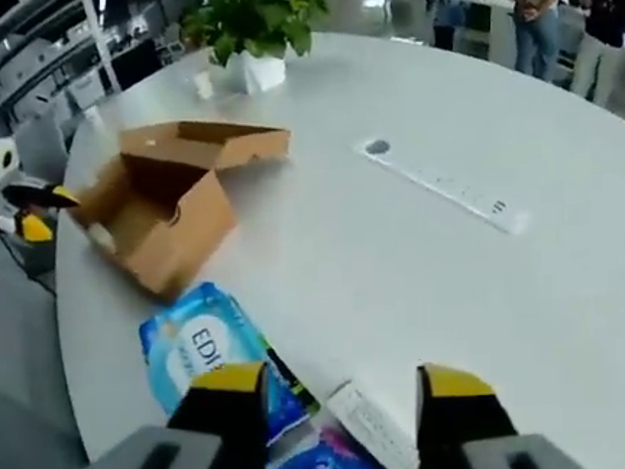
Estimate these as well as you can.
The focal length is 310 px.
* **the box seen at (169, 199) rearward offset from the point at (204, 164):** 11.1 cm
* **distance camera to the blue pack seen at (210, 355):** 25.2 cm
* **the white power strip seen at (444, 184) distance from lens:** 38.8 cm
